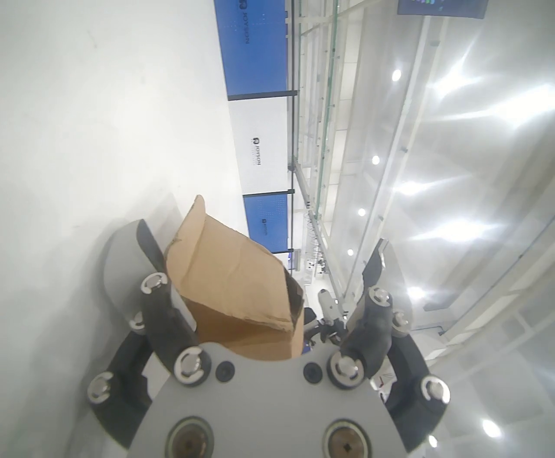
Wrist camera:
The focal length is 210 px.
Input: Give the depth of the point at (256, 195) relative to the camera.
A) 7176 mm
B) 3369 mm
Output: B
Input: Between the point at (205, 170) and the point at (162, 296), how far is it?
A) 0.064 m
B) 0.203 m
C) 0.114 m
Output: B
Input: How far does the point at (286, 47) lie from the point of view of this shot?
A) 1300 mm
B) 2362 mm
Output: B
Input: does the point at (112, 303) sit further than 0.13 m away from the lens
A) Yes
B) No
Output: B
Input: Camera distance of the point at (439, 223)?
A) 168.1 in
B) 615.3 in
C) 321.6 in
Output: A
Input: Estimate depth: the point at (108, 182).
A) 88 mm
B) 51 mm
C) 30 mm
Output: A
